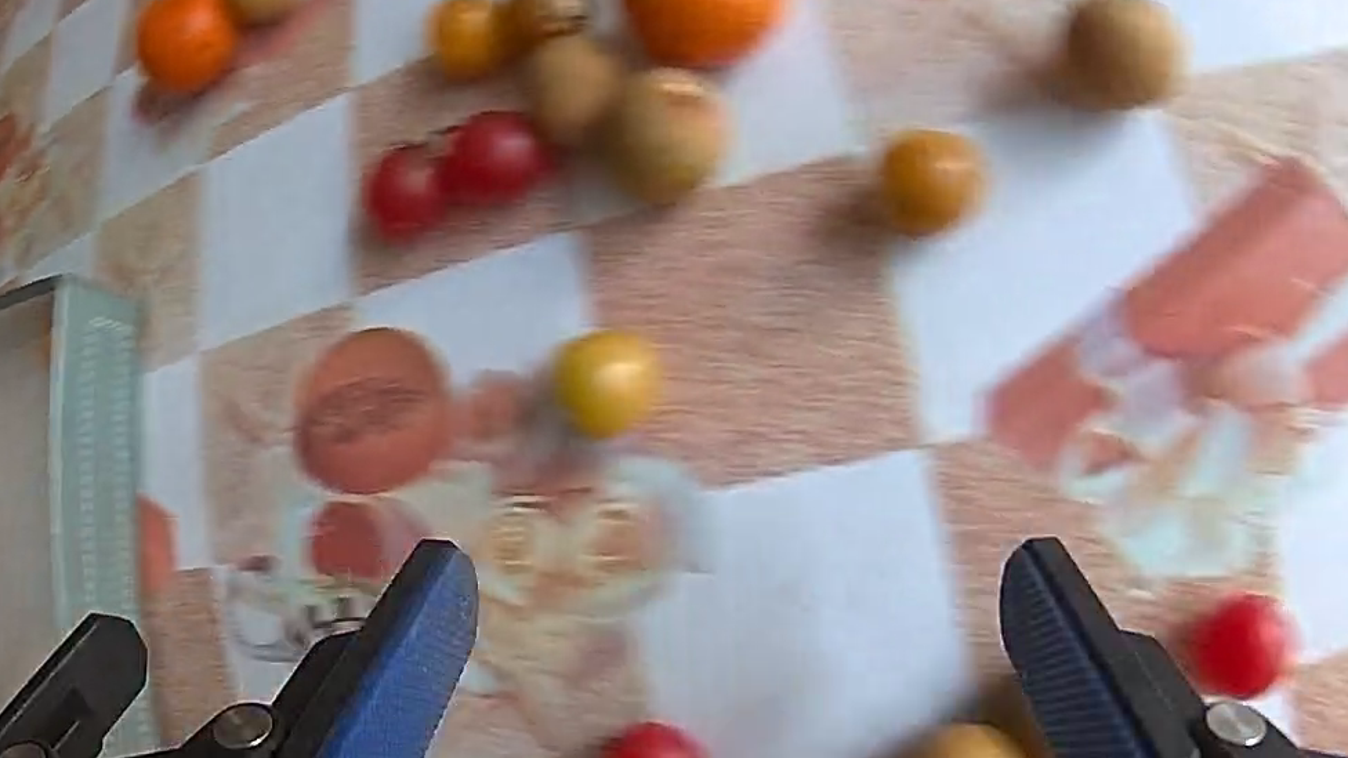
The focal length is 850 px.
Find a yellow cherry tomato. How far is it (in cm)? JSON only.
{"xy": [607, 372], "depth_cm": 16.6}
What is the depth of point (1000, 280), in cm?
16.6
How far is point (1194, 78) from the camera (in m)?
0.16
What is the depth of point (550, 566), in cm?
18.0
